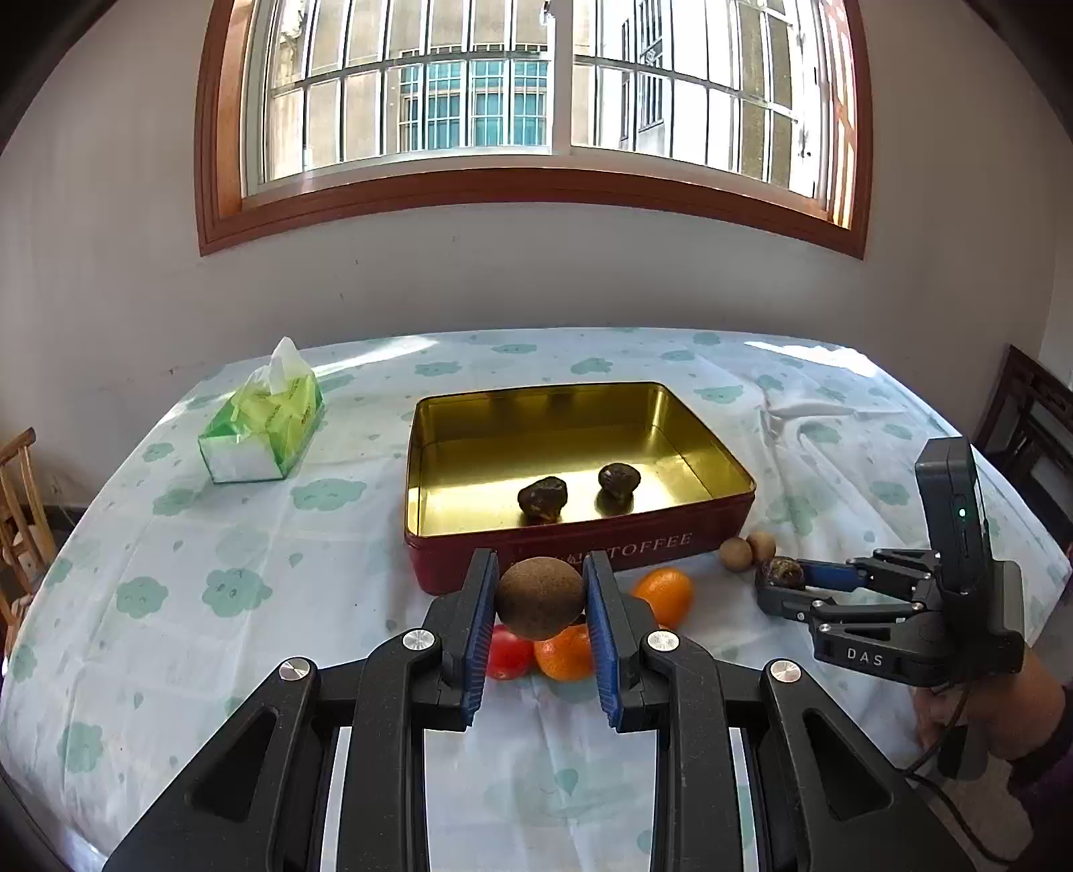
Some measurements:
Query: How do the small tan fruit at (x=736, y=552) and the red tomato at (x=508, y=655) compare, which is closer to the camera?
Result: Should be the red tomato.
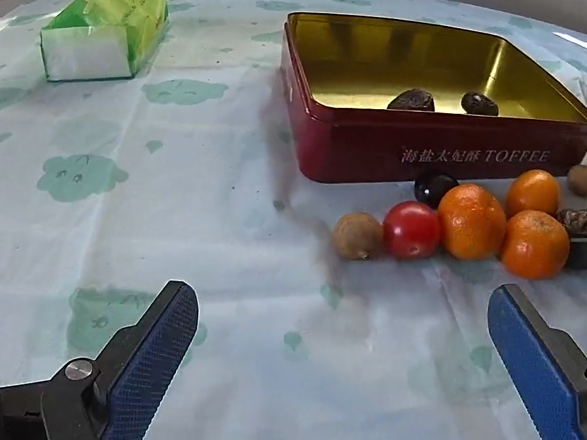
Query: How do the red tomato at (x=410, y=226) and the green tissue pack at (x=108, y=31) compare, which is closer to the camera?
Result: Should be the red tomato.
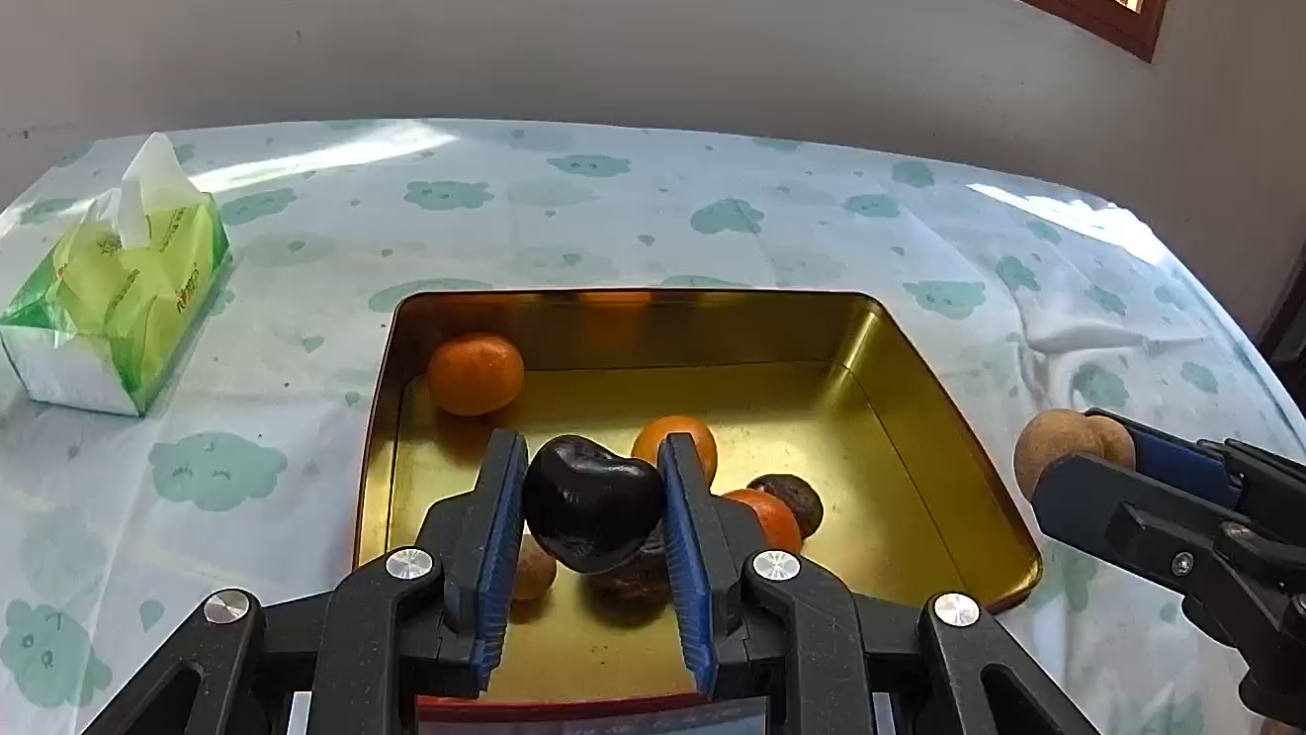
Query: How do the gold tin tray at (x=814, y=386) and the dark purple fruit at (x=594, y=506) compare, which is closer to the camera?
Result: Should be the dark purple fruit.
